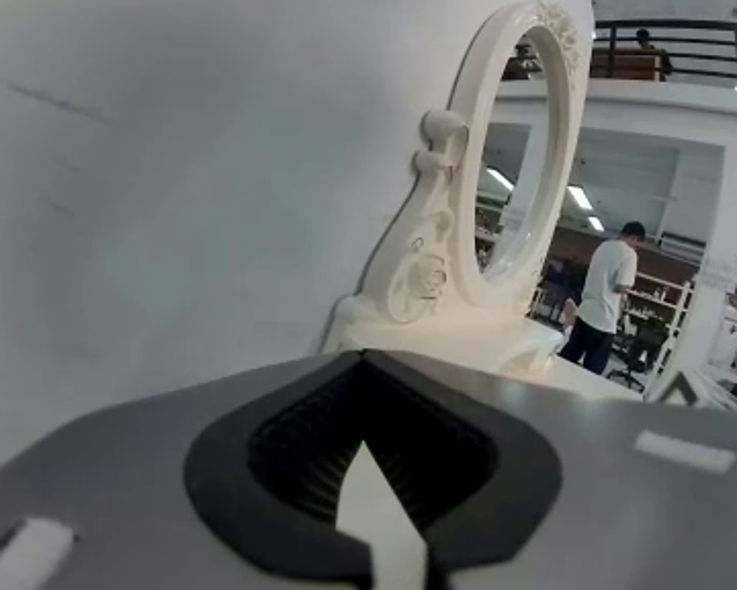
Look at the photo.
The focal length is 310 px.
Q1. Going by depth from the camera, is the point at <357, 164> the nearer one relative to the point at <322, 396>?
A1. no

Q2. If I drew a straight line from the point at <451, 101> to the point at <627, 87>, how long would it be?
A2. about 2.917 metres

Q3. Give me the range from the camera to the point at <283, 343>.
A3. about 0.403 metres

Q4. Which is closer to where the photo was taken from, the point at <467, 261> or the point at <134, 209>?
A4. the point at <134, 209>

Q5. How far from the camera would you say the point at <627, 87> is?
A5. about 1.818 metres

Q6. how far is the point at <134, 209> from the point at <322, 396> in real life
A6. about 0.254 metres

